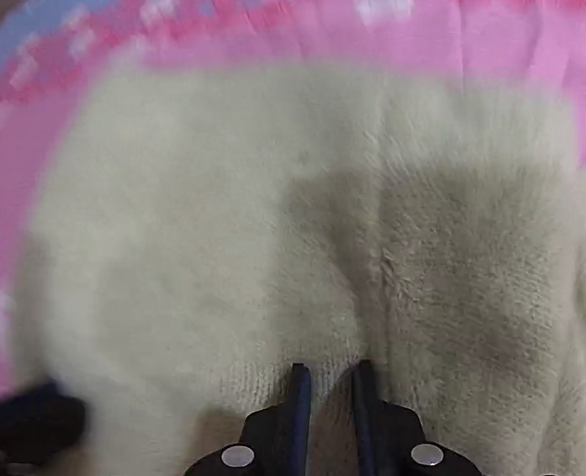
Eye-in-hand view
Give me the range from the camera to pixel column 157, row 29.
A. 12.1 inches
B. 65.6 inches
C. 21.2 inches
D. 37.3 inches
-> A.
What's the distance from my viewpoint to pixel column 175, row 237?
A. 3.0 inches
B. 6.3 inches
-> B.
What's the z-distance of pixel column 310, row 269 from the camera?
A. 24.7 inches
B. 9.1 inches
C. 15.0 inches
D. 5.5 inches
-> D.
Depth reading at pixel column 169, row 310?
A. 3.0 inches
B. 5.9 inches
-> B.
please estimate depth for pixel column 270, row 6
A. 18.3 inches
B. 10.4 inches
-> B.
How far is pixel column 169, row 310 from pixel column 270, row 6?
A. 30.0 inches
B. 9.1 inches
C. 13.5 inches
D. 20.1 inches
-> B.
